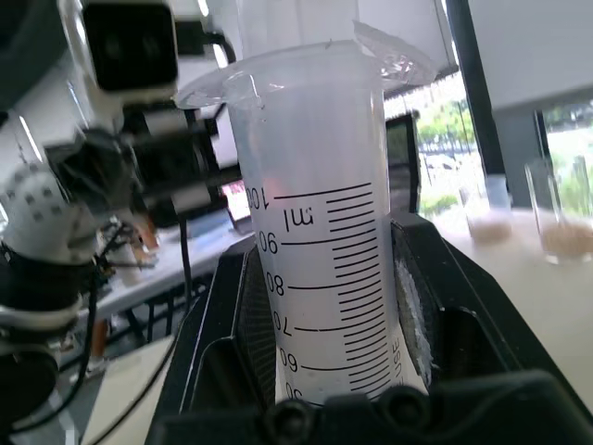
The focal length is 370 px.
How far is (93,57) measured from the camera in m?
0.16

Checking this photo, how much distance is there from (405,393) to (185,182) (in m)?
0.13

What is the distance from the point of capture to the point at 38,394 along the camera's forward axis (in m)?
0.29

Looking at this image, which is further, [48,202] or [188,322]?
[48,202]

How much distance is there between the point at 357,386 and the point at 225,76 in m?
0.08

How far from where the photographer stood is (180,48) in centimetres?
18.9

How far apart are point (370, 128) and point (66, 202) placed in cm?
21.9

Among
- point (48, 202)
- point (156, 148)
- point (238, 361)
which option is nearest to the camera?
point (238, 361)

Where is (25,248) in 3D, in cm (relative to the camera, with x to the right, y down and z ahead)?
(-17.0, 1.7, 23.1)

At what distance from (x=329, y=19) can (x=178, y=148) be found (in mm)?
106

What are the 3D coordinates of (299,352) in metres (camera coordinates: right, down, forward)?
(0.002, 0.031, 0.088)

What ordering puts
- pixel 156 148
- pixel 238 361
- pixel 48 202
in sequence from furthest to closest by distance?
pixel 48 202 > pixel 156 148 > pixel 238 361

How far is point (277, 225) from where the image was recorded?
8.1cm

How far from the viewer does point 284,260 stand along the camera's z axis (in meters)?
0.08

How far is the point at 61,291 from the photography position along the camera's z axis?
0.861 feet

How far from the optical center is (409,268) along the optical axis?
7.6 cm

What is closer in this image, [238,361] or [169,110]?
[238,361]

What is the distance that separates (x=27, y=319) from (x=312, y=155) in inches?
10.88

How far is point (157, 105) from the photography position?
168mm

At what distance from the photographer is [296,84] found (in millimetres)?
74

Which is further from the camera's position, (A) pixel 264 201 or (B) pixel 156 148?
(B) pixel 156 148

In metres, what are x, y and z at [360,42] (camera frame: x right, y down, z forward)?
(0.014, -0.037, 0.075)
